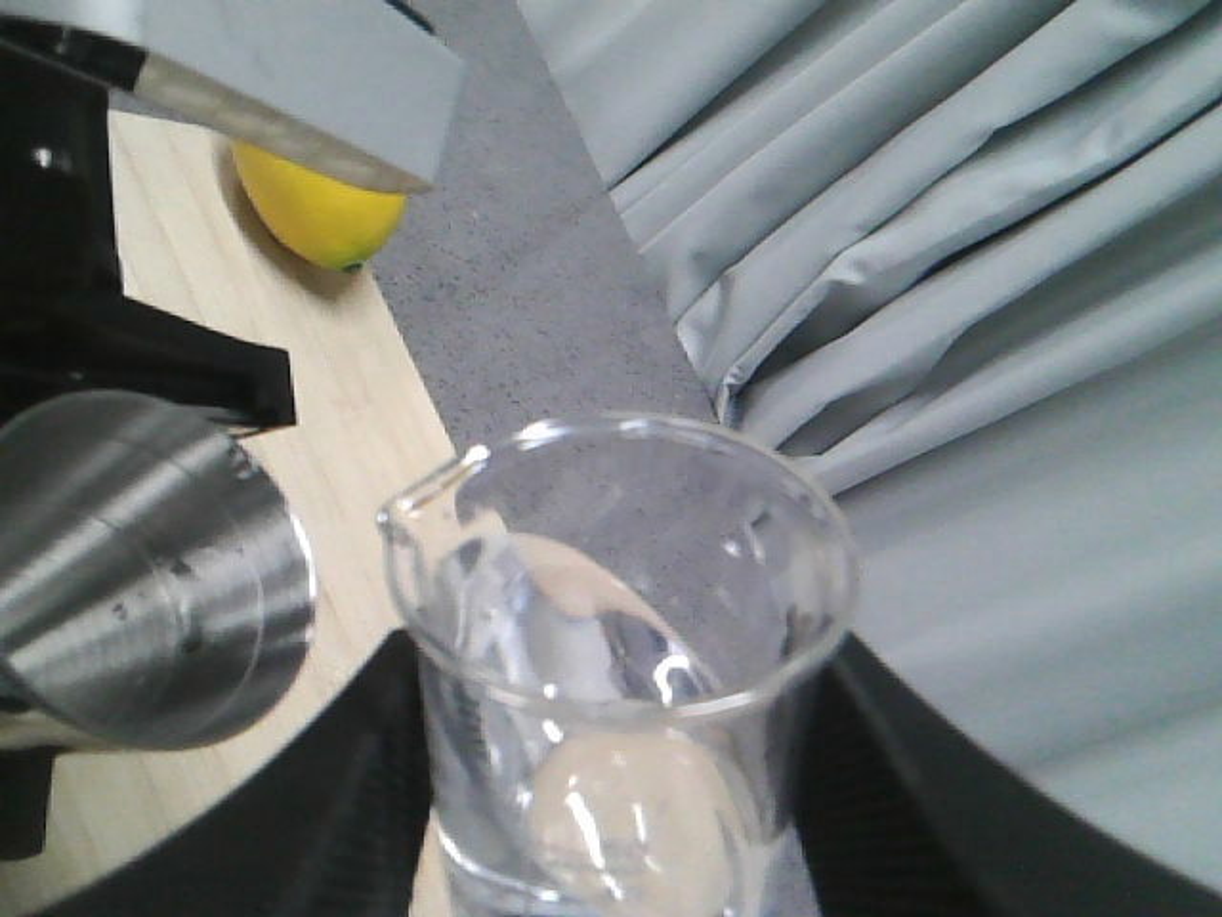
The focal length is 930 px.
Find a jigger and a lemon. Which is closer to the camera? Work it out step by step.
Jigger: at (144, 574), depth ~ 13.3 cm
Lemon: at (327, 209), depth ~ 35.3 cm
Comparison: 13.3 < 35.3
Answer: jigger
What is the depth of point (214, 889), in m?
0.065
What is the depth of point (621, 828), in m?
0.103
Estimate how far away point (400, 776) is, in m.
0.092
